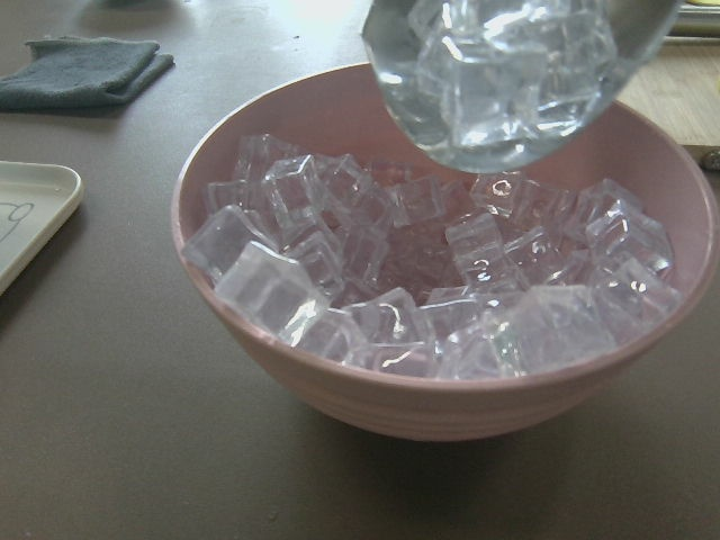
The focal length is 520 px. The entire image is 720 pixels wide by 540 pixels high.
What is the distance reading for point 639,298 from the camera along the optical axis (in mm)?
158

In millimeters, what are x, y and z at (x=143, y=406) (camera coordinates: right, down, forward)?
(-101, 62, 243)

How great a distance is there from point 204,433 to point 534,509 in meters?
0.142

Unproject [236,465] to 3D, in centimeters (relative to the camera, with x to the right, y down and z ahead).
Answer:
(-5.3, 8.2, 22.2)

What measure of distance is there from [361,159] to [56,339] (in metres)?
0.185

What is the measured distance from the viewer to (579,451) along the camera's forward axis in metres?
0.221

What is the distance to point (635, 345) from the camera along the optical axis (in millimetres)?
136

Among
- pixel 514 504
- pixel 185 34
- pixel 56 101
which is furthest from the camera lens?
pixel 185 34

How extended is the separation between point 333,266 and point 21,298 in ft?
0.652

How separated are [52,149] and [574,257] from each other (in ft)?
1.268

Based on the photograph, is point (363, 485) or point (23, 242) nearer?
point (363, 485)

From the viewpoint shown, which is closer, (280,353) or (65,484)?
(280,353)

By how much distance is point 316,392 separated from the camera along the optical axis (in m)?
0.157

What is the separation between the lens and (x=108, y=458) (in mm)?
226

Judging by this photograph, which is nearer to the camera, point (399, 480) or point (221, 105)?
point (399, 480)

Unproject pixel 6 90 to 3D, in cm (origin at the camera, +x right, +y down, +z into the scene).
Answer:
(-30.0, -15.5, 44.0)

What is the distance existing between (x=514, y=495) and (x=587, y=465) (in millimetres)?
35

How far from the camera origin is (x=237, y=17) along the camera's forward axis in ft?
1.913

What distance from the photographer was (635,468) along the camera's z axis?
21.6 cm

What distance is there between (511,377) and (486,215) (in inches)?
4.73

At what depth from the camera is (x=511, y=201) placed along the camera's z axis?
25.2 cm

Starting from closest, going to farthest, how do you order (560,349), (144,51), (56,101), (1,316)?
(560,349)
(1,316)
(56,101)
(144,51)

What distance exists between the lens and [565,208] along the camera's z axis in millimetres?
239
